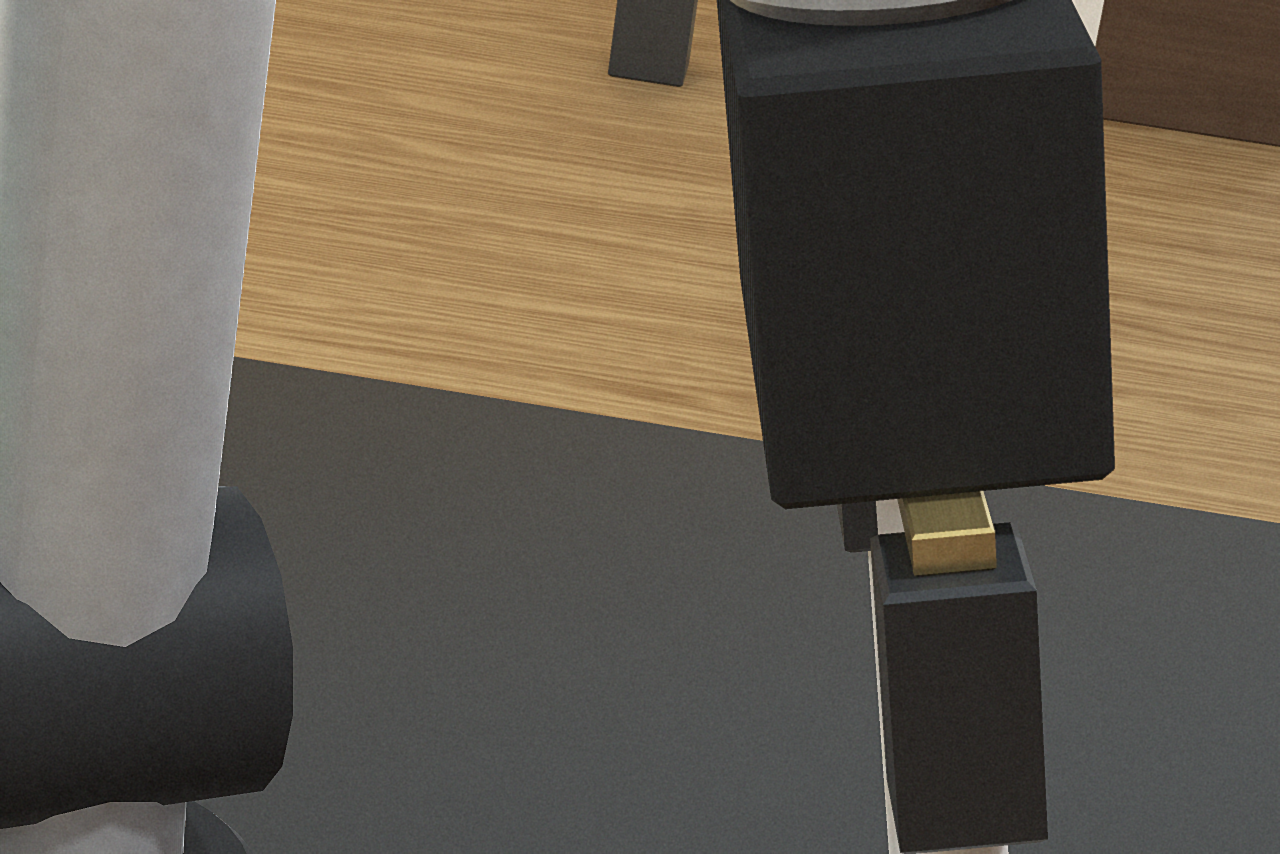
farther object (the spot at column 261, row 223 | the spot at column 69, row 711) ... spot at column 261, row 223
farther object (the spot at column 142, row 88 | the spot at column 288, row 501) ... spot at column 288, row 501
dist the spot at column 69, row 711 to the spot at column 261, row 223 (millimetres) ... 2499
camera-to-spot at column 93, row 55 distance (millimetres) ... 786
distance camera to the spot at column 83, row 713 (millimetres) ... 872
